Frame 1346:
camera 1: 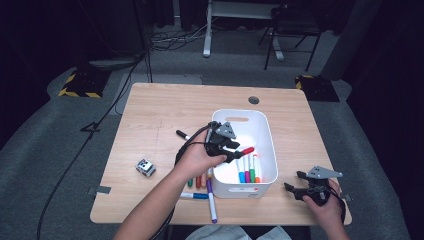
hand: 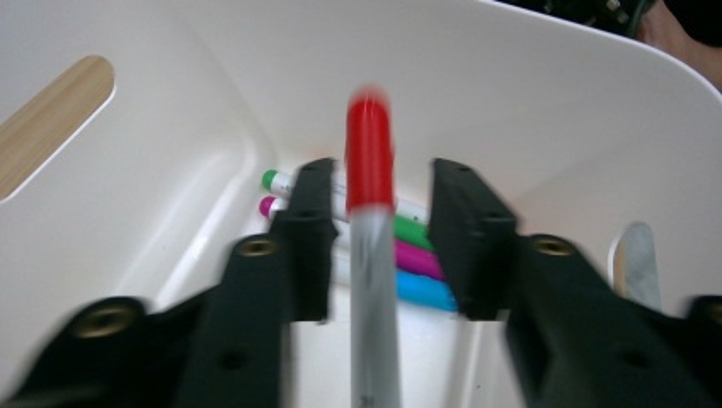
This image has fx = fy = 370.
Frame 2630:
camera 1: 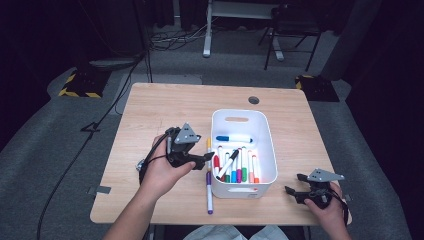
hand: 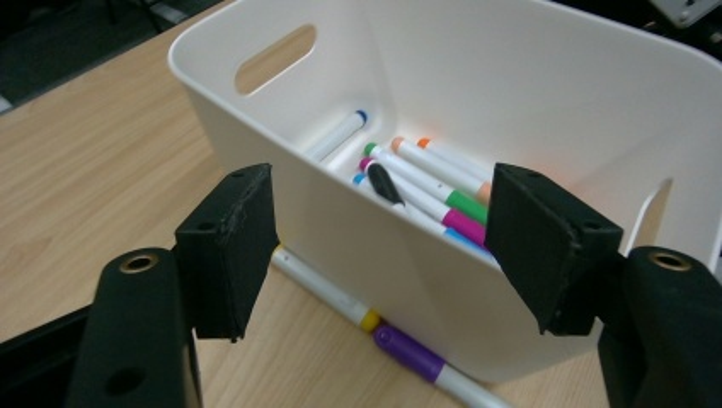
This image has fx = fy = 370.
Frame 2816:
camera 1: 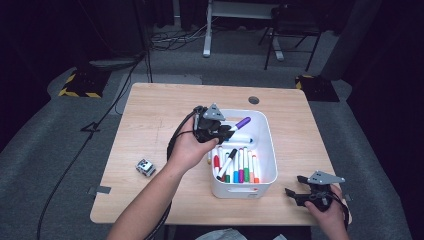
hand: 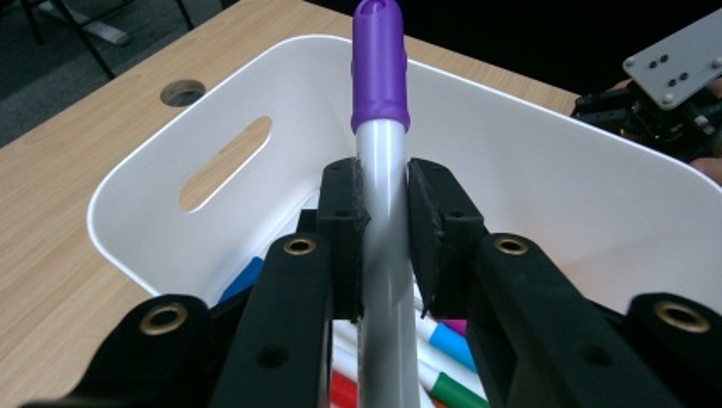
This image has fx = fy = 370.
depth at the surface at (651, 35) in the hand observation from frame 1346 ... 26.2 centimetres.
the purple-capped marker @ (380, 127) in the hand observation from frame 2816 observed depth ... 11.6 centimetres.
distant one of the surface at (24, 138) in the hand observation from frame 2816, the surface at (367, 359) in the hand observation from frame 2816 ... The surface at (24, 138) in the hand observation from frame 2816.
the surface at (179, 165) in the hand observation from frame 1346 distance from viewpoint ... 23.8 centimetres.
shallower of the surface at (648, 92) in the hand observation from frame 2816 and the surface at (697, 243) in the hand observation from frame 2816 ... The surface at (697, 243) in the hand observation from frame 2816.
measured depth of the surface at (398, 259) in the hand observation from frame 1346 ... 22.9 centimetres.
